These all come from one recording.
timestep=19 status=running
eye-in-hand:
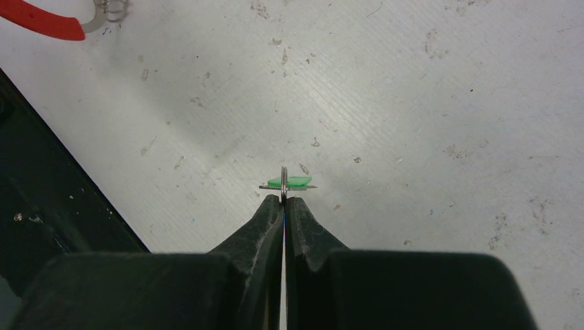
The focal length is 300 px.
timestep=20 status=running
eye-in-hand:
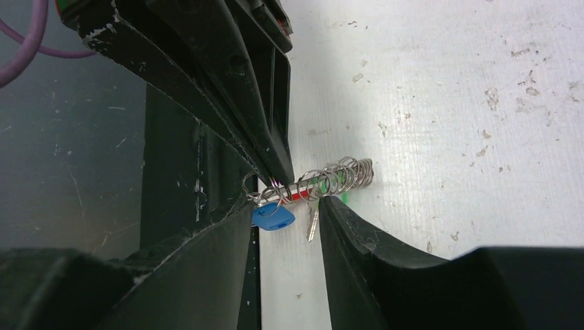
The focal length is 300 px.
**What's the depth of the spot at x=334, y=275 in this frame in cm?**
Depth: 10.4 cm.

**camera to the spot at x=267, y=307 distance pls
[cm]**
It's 28.4 cm away.

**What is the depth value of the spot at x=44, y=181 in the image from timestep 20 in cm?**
I'd estimate 37.1 cm.

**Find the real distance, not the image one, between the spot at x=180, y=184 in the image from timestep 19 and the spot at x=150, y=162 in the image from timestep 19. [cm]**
The distance is about 3.7 cm.

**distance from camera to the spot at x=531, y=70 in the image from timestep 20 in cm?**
About 26.5 cm from the camera.

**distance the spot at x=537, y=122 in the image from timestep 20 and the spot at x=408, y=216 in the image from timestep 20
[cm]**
Around 13.7 cm, point to point.

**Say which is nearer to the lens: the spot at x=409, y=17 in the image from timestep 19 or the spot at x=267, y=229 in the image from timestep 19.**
The spot at x=267, y=229 in the image from timestep 19 sits closer.

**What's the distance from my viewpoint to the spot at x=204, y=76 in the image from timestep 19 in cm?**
Roughly 27.0 cm.

